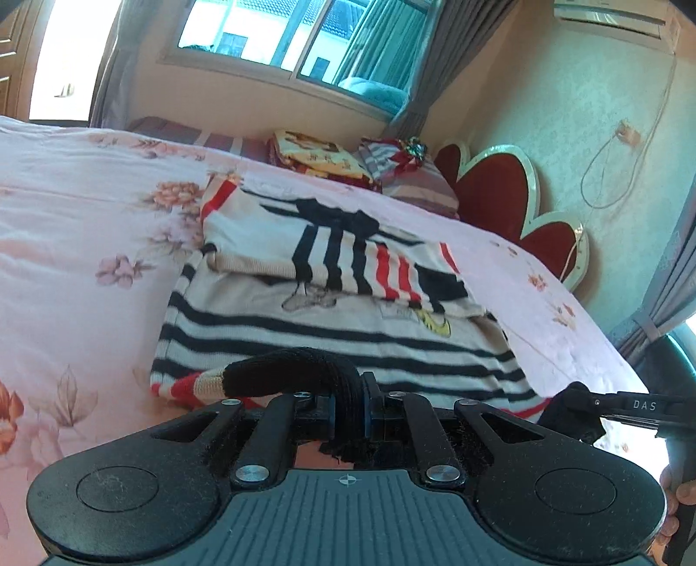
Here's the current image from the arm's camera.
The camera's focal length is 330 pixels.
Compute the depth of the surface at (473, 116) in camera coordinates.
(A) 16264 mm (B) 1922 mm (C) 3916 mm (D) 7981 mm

B

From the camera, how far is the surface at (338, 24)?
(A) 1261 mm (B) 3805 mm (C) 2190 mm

C

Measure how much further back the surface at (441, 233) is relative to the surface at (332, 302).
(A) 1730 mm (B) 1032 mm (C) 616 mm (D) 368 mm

D

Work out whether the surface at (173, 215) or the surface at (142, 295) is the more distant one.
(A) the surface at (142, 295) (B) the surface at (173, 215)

B

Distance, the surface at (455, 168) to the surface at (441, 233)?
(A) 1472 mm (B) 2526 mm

A

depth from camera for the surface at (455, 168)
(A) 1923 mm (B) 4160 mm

A

